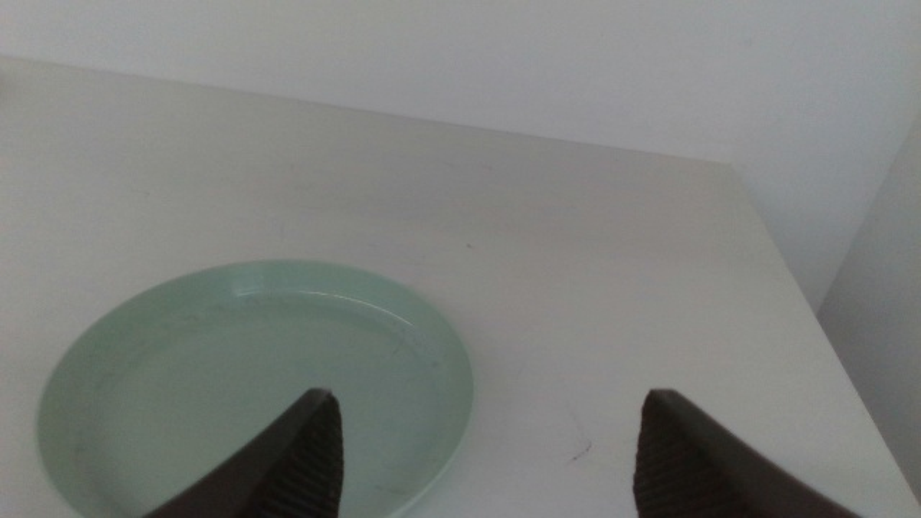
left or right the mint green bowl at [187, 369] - left
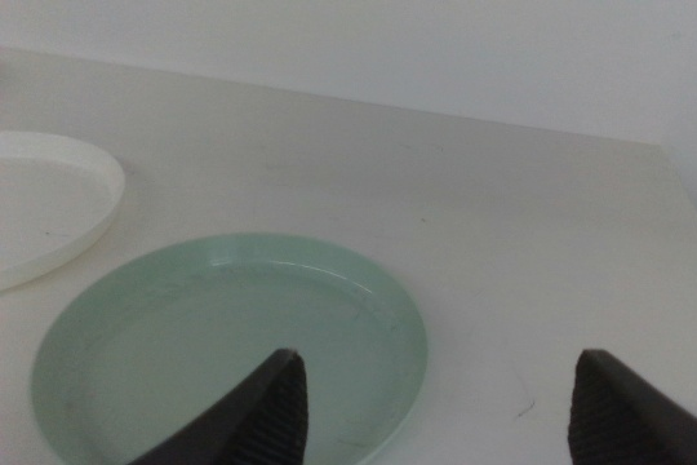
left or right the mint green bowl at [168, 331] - left
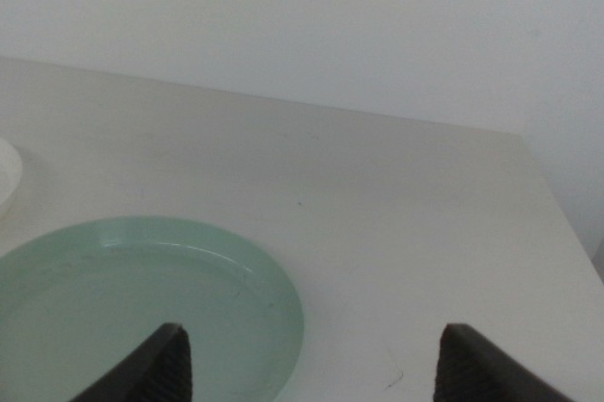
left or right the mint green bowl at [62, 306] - left
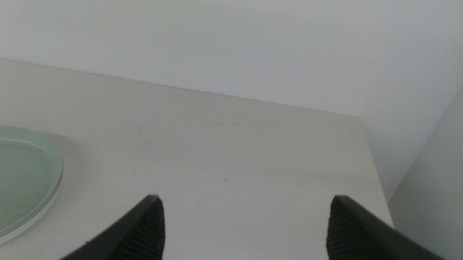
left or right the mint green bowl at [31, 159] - left
